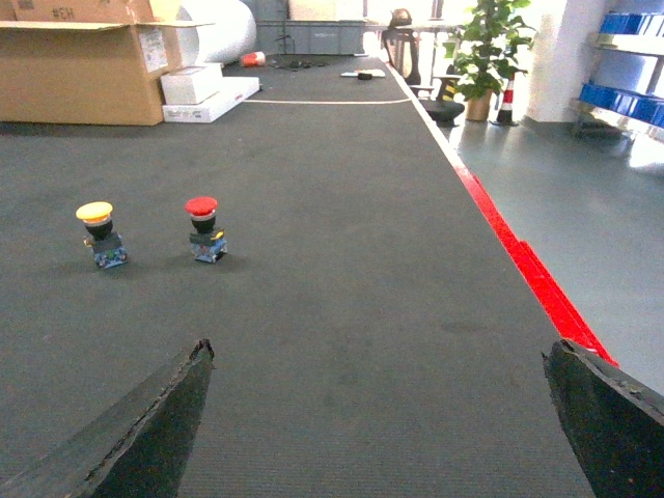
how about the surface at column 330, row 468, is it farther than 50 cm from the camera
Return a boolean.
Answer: false
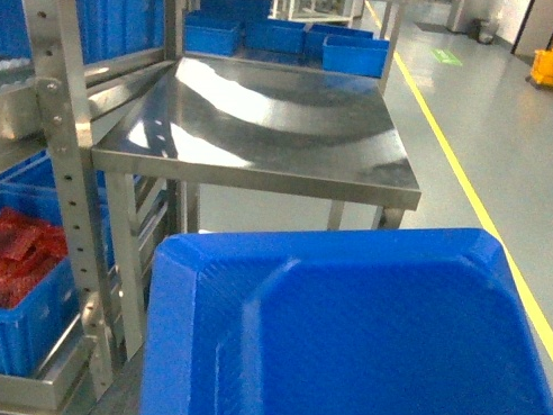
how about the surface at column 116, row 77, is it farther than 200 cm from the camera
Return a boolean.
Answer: false
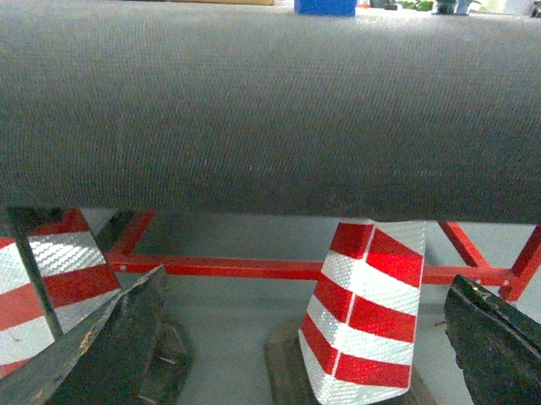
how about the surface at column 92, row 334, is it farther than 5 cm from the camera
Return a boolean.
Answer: true
